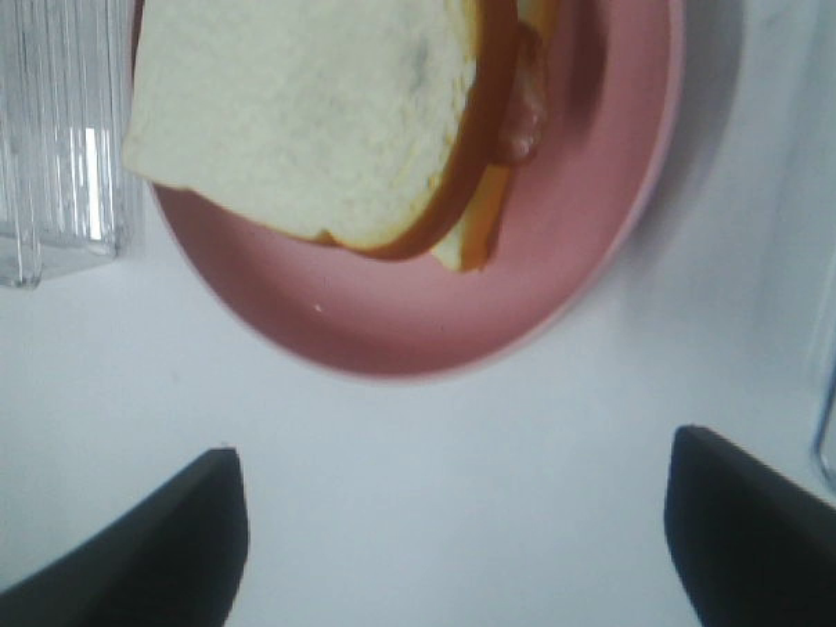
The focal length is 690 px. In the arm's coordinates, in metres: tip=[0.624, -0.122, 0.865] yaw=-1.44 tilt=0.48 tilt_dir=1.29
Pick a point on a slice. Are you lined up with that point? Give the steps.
Slice: at (334, 121)
Spot straight below the gripper: (598, 341)
Error right in the image ≈ -0.064 m
Error up in the image ≈ 0.069 m
Image right, in the arm's axes = (cos(yaw), sin(yaw)) = (cos(-1.44), sin(-1.44)) = (0.130, -0.991)
Image up, in the arm's axes = (-sin(yaw), cos(yaw)) = (0.991, 0.130)
Move = error right × image right + error up × image up = -0.064 × (0.130, -0.991) + 0.069 × (0.991, 0.130) = (0.060, 0.072) m
New position = tip + move = (0.624, -0.122) + (0.060, 0.072) = (0.684, -0.050) m
Length of the move = √(0.060² + 0.072²) = 0.094 m
Lined up (within 0.02 m)? 0.094 ≥ 0.02, so no
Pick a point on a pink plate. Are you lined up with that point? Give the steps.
Pink plate: at (355, 314)
Spot straight below the gripper: (598, 341)
Error right in the image ≈ -0.091 m
Error up in the image ≈ 0.003 m
Image right, in the arm's axes = (cos(yaw), sin(yaw)) = (cos(-1.44), sin(-1.44)) = (0.130, -0.991)
Image up, in the arm's axes = (-sin(yaw), cos(yaw)) = (0.991, 0.130)
Move = error right × image right + error up × image up = -0.091 × (0.130, -0.991) + 0.003 × (0.991, 0.130) = (-0.009, 0.091) m
New position = tip + move = (0.624, -0.122) + (-0.009, 0.091) = (0.615, -0.031) m
Length of the move = √((-0.009)² + 0.091²) = 0.091 m
Lined up (within 0.02 m)? 0.091 ≥ 0.02, so no
